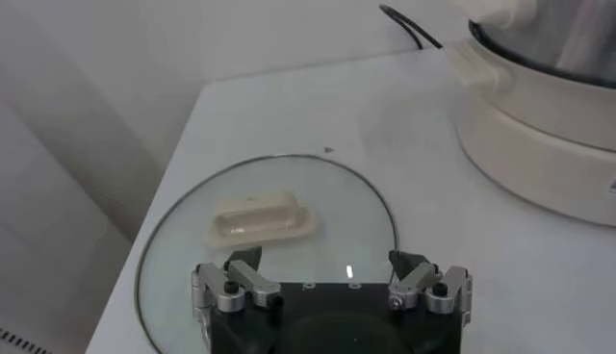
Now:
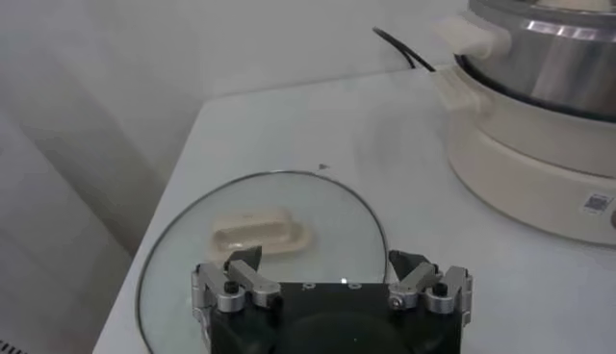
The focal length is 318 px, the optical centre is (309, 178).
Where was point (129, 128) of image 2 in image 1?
[126, 113]
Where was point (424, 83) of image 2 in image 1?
[434, 62]
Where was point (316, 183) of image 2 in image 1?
[321, 166]
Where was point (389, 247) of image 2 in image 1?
[398, 234]
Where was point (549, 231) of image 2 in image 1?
[568, 214]
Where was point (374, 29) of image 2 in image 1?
[381, 6]
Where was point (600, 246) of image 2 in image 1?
out of view
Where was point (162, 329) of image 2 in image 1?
[162, 318]
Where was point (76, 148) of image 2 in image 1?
[72, 134]
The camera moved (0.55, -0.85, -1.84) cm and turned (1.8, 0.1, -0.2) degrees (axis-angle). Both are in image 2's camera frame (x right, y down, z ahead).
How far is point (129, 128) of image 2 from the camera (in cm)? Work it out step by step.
Match in image 1: (126, 113)
Lens distortion: small
Without the rotation = (126, 113) rotated by (-1.8, -0.1, 0.2) degrees = (127, 123)
Shift in y = 123 − 128 = -5 px, too small to triangulate
Depth by eye ≈ 70.4 cm
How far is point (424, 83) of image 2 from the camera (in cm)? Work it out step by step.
Match in image 1: (434, 62)
Lens distortion: small
Without the rotation = (434, 62) rotated by (-1.8, -0.1, 0.2) degrees = (432, 74)
Shift in y = 74 − 83 = -9 px, too small to triangulate
Depth by eye ≈ 62.2 cm
